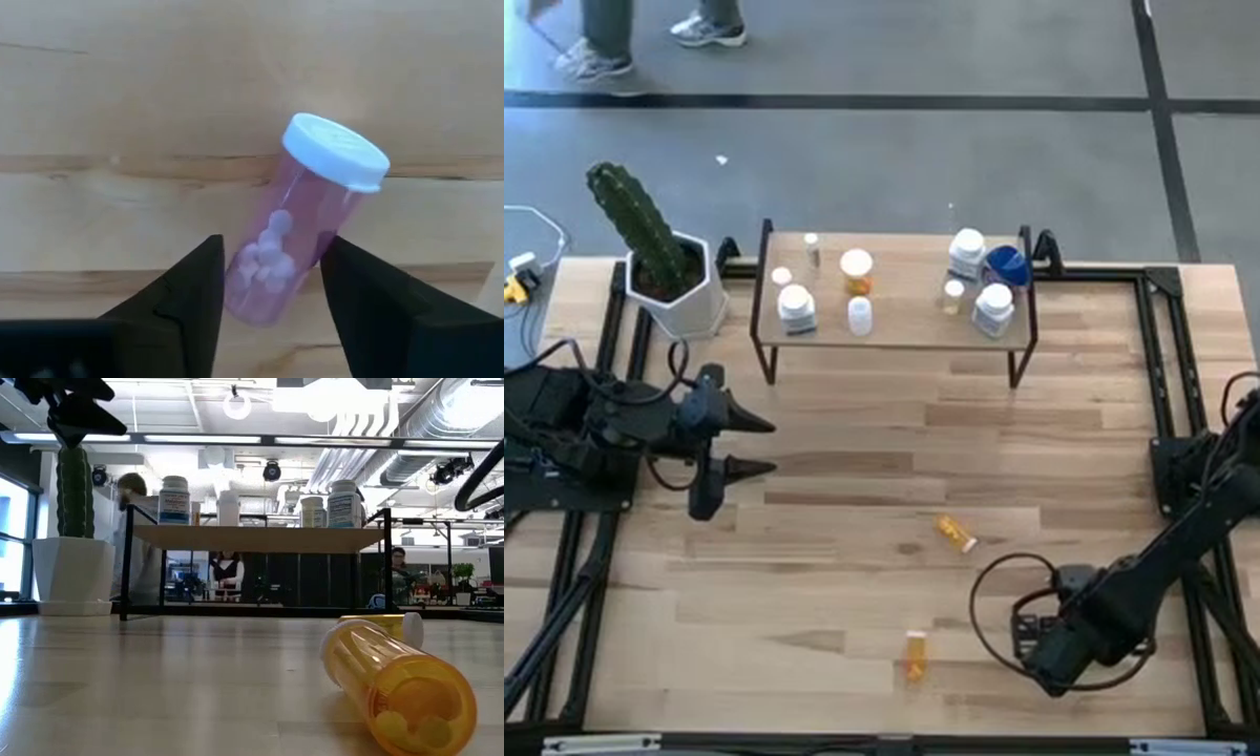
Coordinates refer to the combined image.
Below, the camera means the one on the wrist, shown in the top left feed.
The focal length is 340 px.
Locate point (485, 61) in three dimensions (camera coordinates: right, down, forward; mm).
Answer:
(66, -36, 96)

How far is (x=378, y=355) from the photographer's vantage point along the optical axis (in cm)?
7.2

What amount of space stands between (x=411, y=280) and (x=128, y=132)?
8.2cm

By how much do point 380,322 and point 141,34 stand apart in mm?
88

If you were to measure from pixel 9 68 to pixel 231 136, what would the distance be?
0.199 feet

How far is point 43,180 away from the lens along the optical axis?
102 mm

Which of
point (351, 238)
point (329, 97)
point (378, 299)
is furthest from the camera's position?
point (351, 238)

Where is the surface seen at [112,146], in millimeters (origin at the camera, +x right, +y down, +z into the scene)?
(-41, -12, 99)

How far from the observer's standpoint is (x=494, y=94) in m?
0.101

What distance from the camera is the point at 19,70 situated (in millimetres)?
86

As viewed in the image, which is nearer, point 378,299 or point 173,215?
point 378,299

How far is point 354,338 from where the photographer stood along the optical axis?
8.4 centimetres

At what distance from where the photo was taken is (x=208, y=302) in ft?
0.248

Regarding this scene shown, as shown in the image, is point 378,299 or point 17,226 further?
point 17,226

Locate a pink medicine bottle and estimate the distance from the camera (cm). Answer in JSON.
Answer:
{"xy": [294, 227], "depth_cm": 9.7}

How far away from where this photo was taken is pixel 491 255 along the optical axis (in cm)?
13.4

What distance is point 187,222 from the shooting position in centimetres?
11.4

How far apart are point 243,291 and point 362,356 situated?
3.9 cm
